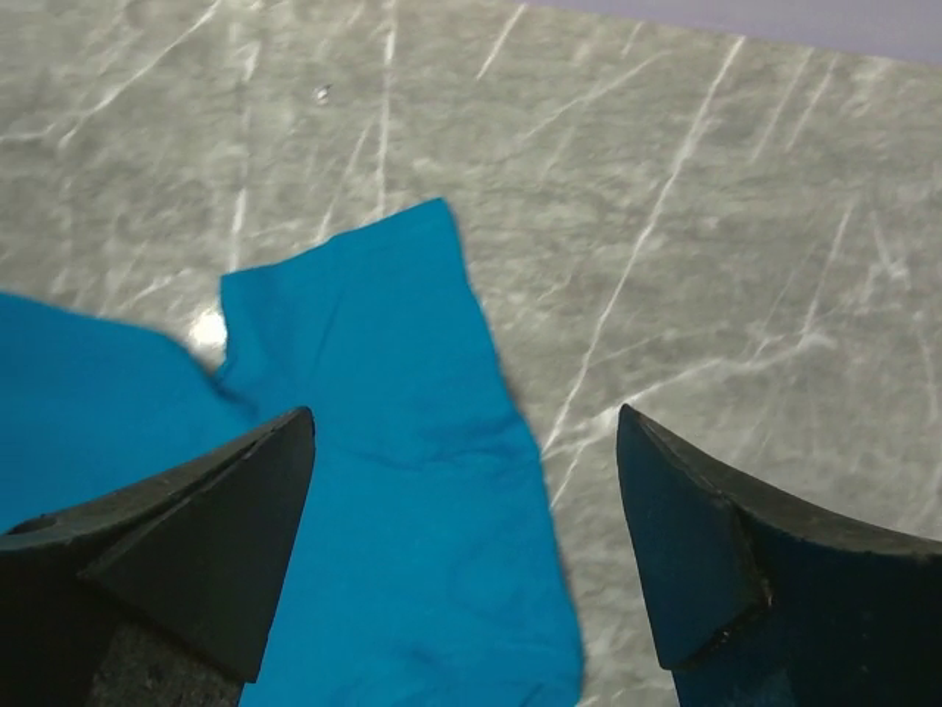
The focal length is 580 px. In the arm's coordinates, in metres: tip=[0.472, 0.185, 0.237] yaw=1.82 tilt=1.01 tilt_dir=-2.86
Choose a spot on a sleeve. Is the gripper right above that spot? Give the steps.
Sleeve: at (398, 442)
Going straight down, the gripper lands at: (501, 425)
Offset right in the image ≈ -0.067 m
Offset up in the image ≈ -0.011 m
Image right, in the arm's axes = (cos(yaw), sin(yaw)) = (cos(1.82), sin(1.82)) = (-0.247, 0.969)
Image up, in the arm's axes = (-sin(yaw), cos(yaw)) = (-0.969, -0.247)
Move = offset right × image right + offset up × image up = -0.067 × (-0.247, 0.969) + (-0.011) × (-0.969, -0.247) = (0.027, -0.062) m
New position = tip + move = (0.472, 0.185) + (0.027, -0.062) = (0.499, 0.123) m
Distance to move = √(0.027² + (-0.062)²) = 0.068 m
Lined up (within 0.02 m)? 0.068 ≥ 0.02, so no
